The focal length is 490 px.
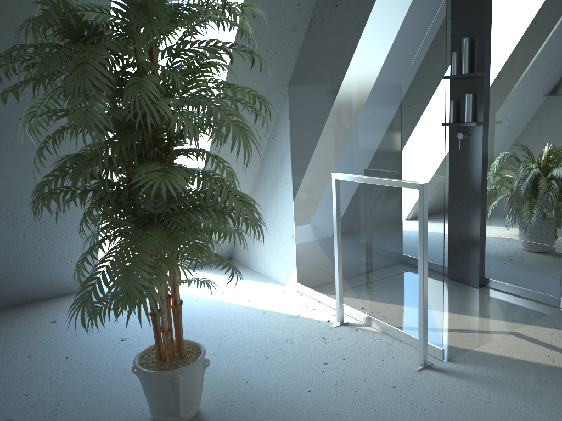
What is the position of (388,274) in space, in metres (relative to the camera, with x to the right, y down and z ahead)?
(0.56, 0.33, 2.53)

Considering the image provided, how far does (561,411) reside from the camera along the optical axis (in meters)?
1.88

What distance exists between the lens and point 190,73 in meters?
1.79

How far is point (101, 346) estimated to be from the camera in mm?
2640

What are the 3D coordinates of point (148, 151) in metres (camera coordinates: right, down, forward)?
(-0.48, -0.22, 1.77)

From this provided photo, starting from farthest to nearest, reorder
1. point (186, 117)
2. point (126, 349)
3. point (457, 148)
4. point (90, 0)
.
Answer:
point (457, 148)
point (126, 349)
point (90, 0)
point (186, 117)

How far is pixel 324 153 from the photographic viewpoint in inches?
112

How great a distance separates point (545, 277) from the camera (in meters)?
2.86

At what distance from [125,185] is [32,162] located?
1.16 metres

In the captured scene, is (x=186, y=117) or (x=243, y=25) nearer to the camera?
(x=186, y=117)

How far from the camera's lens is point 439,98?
82.5 inches

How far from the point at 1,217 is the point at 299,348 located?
5.99 ft

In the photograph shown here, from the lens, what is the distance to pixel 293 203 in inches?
126

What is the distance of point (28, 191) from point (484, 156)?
2707mm

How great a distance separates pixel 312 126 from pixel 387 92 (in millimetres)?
640

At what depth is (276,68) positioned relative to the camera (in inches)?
115

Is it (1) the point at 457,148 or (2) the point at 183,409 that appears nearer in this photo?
(2) the point at 183,409

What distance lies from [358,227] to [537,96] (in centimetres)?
126

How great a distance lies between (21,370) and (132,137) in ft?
4.83

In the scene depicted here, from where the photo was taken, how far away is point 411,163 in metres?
2.29

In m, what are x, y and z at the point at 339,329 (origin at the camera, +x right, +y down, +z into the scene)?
(0.32, 0.66, 2.70)

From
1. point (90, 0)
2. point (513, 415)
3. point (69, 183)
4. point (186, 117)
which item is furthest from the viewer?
point (69, 183)
